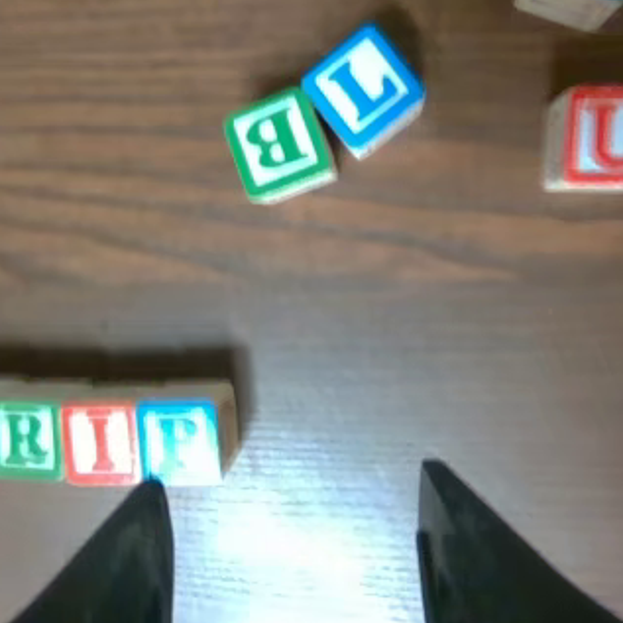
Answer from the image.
What width must the gripper clear to close on the green-edged cube at 283,156? Give it in centimetres. -> 3.0 centimeters.
